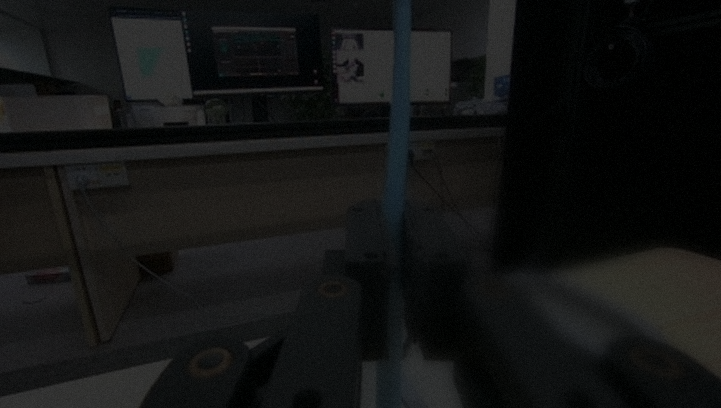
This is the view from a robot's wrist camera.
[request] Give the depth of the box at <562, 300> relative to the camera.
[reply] 0.19 metres.
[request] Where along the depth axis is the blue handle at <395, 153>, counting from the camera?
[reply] 0.11 metres.
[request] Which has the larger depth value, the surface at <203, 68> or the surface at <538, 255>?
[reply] The surface at <203, 68>.
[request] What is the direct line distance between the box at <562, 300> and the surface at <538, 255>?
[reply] 1.28 metres.
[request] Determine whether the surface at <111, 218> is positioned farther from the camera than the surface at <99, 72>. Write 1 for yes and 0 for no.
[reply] 0
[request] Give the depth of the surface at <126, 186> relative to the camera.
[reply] 1.30 metres.
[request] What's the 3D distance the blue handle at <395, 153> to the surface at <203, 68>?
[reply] 1.77 metres.
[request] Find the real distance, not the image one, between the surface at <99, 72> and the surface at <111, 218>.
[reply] 4.93 metres.
